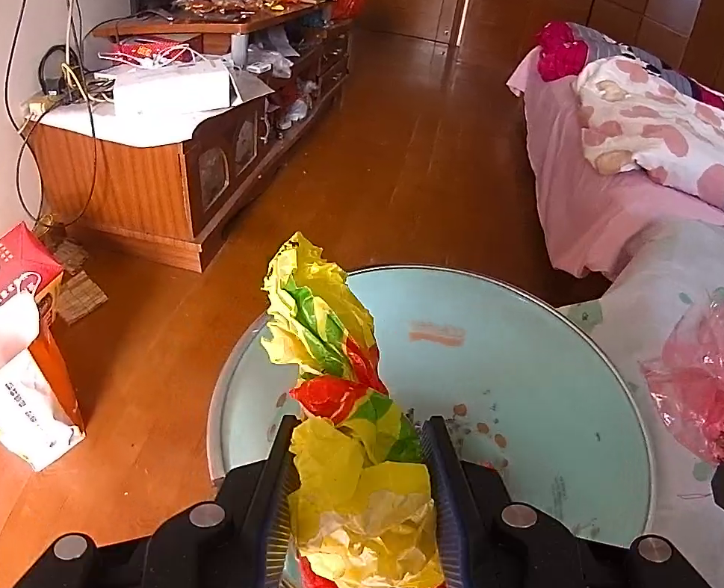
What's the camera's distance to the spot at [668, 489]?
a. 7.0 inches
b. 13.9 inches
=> a. 7.0 inches
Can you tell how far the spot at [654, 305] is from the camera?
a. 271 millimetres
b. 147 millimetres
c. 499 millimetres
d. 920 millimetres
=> a. 271 millimetres
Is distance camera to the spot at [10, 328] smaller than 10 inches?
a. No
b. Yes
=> a. No
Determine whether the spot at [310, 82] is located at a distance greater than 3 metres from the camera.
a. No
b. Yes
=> a. No
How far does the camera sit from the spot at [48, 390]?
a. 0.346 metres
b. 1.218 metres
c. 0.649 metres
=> c. 0.649 metres
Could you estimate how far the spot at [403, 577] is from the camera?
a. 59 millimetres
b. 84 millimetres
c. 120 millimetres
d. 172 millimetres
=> b. 84 millimetres
